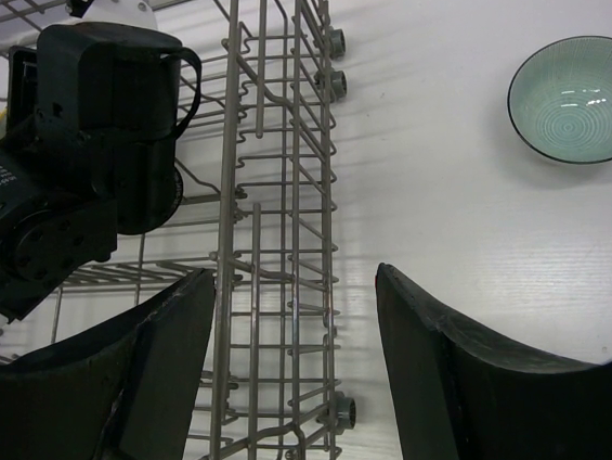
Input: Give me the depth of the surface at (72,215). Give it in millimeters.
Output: Roughly 213 mm.
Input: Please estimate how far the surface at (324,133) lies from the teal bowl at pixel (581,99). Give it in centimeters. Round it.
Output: Roughly 23 cm.
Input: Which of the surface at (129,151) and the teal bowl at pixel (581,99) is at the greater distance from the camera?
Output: The teal bowl at pixel (581,99).
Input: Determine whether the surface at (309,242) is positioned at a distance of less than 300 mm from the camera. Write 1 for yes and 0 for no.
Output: 0
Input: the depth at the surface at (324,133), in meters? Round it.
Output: Roughly 0.43 m.
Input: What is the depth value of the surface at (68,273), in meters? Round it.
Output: Roughly 0.23 m.
